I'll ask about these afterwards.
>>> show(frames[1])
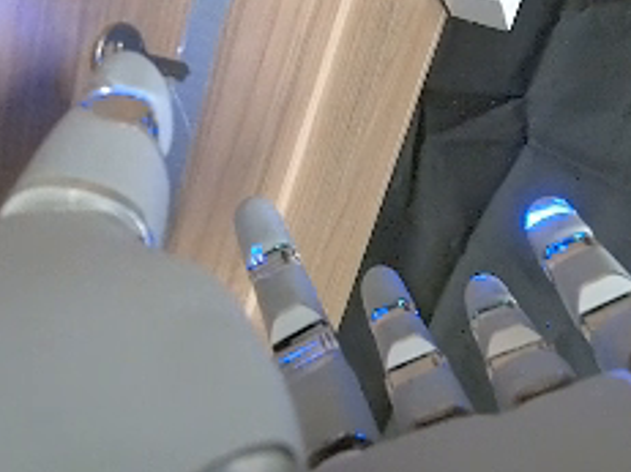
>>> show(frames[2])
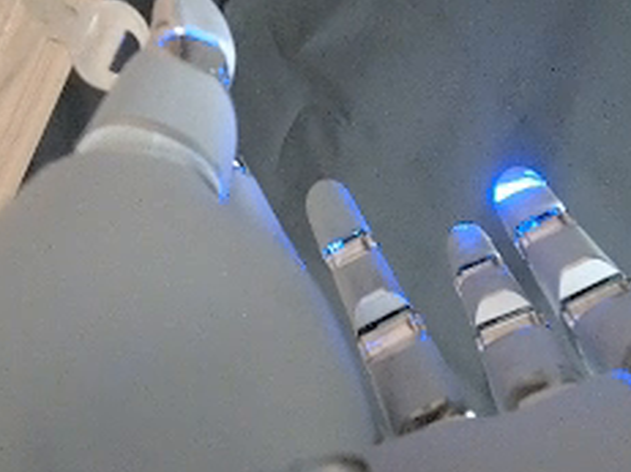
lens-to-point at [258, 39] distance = 51.3 cm
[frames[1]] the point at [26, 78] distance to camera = 14.9 cm
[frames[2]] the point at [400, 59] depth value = 51.4 cm
